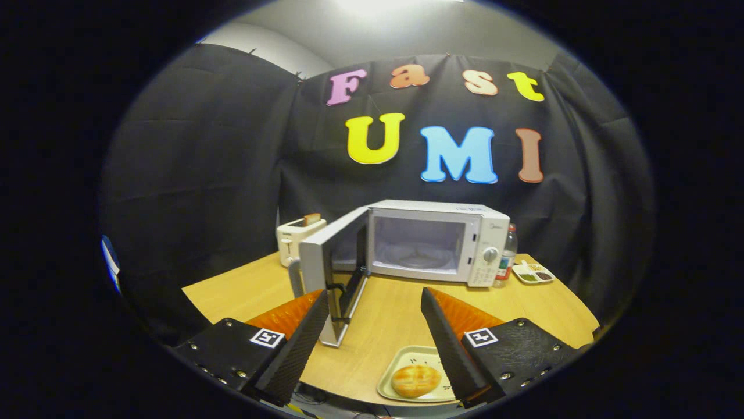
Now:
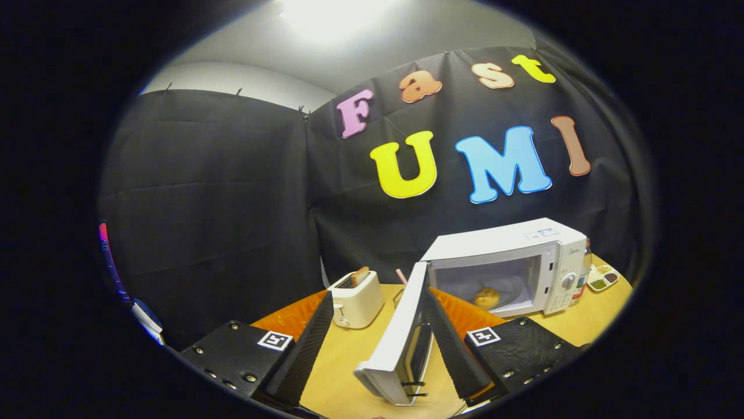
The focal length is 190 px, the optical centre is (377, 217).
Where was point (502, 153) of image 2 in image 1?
[459, 145]
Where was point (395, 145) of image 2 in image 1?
[369, 119]
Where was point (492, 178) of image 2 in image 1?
[444, 163]
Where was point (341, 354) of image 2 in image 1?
[279, 285]
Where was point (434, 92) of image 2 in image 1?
[419, 84]
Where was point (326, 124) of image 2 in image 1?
[316, 91]
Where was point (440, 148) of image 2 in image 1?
[407, 130]
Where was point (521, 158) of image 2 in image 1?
[475, 153]
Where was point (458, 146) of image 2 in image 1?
[422, 131]
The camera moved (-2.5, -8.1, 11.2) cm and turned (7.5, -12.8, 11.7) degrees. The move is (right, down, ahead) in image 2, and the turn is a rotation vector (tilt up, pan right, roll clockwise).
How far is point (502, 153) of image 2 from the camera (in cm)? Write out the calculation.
In image 1: (459, 145)
Lens distortion: too large to triangulate
Depth ≈ 58.6 cm
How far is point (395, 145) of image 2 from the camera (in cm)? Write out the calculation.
In image 1: (369, 119)
Lens distortion: too large to triangulate
Depth ≈ 82.5 cm
